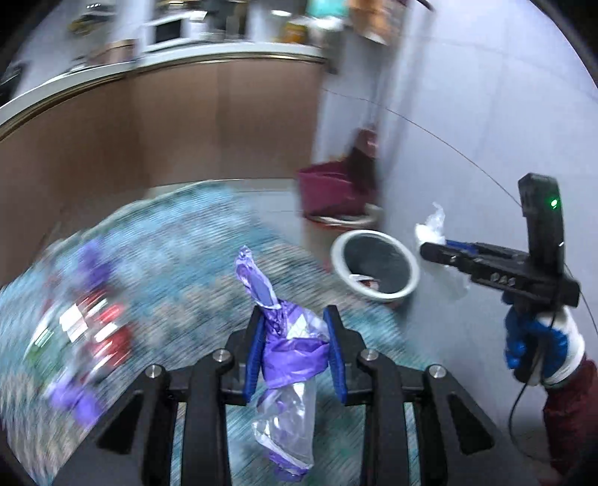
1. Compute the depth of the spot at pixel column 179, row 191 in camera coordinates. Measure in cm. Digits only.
37.9
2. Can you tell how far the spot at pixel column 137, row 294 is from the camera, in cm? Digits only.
23.4
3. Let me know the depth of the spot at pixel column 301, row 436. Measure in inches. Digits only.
3.1
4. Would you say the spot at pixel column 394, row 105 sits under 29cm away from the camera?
no
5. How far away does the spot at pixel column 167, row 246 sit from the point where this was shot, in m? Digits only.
0.293
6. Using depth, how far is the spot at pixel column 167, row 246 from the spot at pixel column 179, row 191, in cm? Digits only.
14.0
